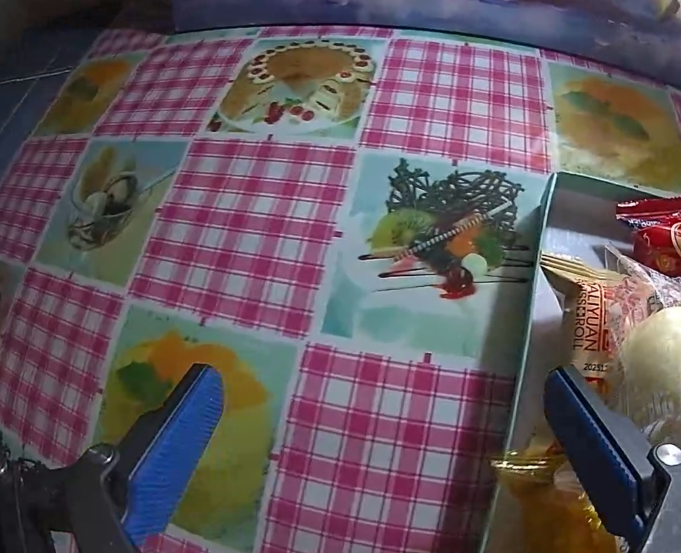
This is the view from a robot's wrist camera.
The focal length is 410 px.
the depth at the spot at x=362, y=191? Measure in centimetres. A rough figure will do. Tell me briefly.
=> Around 24 centimetres.
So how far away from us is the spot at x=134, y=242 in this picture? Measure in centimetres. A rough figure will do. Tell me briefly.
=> Depth: 25 centimetres.
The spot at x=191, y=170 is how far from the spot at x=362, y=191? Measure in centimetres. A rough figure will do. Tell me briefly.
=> Straight line: 12 centimetres.
